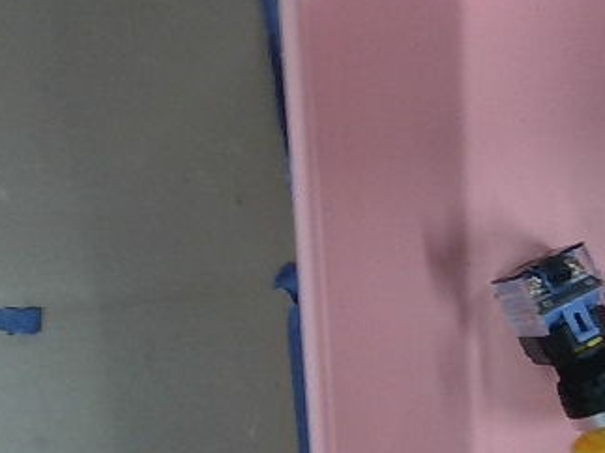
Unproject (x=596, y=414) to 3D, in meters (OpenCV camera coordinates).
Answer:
(0.109, 0.070, 0.317)

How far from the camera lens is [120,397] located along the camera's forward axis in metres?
0.35

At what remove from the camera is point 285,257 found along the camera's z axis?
34.7 centimetres

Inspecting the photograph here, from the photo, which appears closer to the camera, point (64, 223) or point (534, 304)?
point (534, 304)

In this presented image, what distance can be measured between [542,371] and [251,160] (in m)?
0.15

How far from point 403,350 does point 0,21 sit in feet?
0.66

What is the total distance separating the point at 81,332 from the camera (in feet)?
1.15

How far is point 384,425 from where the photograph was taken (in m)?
0.35

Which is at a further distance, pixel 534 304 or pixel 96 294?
pixel 96 294

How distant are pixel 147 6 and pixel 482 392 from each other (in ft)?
0.66

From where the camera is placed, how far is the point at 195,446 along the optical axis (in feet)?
1.17

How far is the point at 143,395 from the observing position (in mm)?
353

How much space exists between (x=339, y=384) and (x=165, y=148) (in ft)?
0.38

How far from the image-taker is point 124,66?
1.113 feet

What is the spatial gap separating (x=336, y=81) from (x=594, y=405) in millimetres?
155

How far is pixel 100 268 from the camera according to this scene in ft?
1.14

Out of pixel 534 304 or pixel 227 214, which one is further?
pixel 227 214

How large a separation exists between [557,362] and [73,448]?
197 millimetres

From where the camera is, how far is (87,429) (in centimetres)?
35.4

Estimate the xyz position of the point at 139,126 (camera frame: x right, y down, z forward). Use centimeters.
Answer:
(-6.3, -3.8, 34.2)

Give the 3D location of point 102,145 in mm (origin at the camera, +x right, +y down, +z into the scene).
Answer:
(-78, -31, 342)
